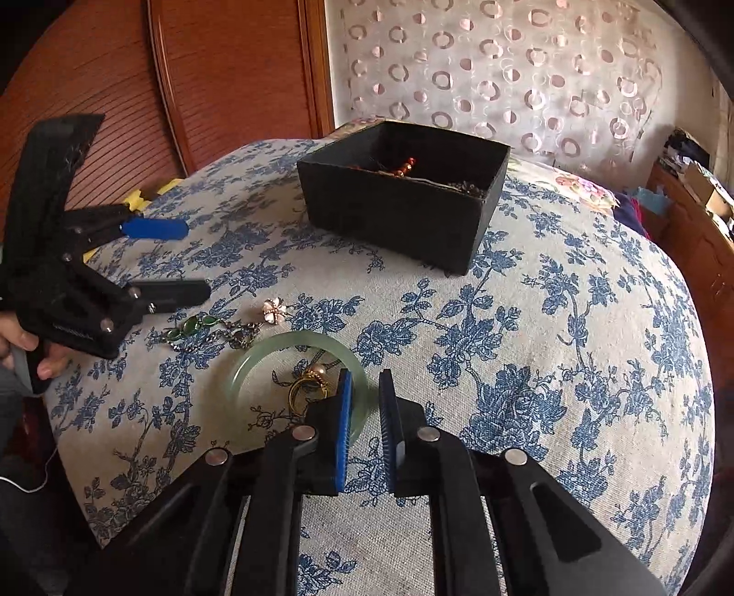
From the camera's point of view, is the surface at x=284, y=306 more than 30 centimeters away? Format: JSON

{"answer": false}

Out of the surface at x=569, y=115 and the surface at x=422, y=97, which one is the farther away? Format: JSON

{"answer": "surface at x=422, y=97"}

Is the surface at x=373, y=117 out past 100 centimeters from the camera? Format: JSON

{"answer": true}

